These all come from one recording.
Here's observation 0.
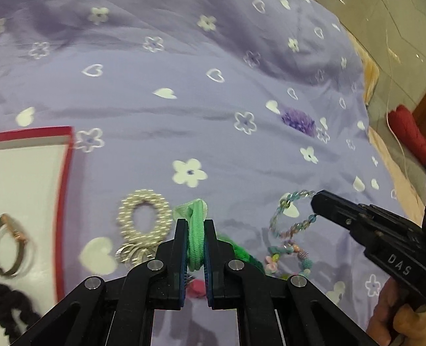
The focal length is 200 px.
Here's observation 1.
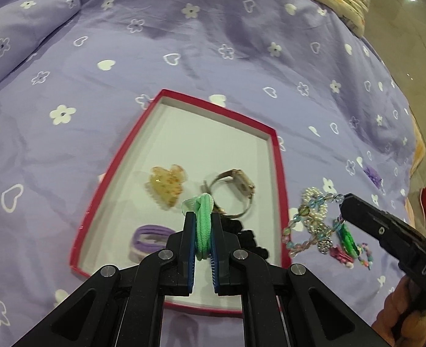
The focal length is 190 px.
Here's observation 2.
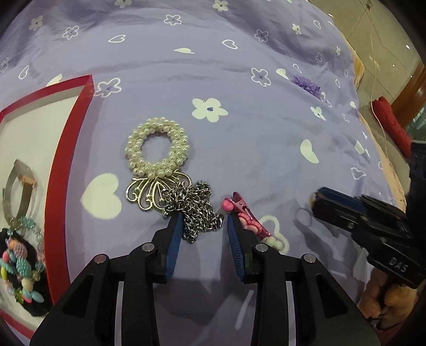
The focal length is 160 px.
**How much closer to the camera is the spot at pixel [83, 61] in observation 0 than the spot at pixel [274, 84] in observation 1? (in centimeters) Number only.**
15.2

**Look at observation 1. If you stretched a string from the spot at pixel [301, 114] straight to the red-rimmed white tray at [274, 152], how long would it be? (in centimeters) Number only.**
20.2

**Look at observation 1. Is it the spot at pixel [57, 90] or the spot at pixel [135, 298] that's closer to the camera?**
spot at pixel [135, 298]

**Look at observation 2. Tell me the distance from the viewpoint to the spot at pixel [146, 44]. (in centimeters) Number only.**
21.1

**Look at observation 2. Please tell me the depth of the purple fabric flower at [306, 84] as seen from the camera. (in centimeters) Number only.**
27.1

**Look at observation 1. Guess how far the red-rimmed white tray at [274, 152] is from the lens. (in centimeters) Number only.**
29.9

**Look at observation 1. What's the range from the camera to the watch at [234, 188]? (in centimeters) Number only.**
24.9

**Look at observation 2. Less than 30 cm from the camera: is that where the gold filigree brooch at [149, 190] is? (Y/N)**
Y

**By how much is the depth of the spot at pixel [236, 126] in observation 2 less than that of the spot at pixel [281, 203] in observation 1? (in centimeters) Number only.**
6.3

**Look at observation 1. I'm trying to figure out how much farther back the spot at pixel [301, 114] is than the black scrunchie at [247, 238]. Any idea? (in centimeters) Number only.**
22.7

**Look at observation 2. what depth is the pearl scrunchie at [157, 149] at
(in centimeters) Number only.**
13.9

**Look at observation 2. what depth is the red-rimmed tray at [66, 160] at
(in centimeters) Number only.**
10.5

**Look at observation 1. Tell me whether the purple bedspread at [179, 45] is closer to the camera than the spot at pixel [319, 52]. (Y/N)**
Y

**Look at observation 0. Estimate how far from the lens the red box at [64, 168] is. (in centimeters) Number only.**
17.7

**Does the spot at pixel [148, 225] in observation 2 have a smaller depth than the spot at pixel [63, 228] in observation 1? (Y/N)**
Y

